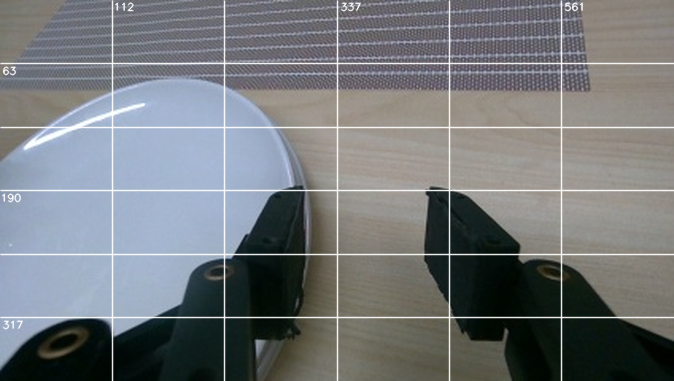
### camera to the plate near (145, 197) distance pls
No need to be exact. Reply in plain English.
I'd say 7 in.

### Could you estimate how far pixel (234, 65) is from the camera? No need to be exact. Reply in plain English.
It's 9 in away.

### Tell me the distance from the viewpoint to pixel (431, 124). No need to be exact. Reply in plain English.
Somewhere near 7 in.

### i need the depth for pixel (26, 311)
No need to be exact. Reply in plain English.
7 in from the camera.

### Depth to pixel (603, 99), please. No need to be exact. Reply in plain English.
It's about 6 in away.

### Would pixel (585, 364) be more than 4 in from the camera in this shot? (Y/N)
N.

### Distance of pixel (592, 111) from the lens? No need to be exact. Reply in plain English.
Depth: 6 in.

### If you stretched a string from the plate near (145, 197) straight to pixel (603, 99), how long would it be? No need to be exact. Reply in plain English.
Around 9 in.

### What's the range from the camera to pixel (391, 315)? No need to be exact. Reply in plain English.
Close to 6 in.

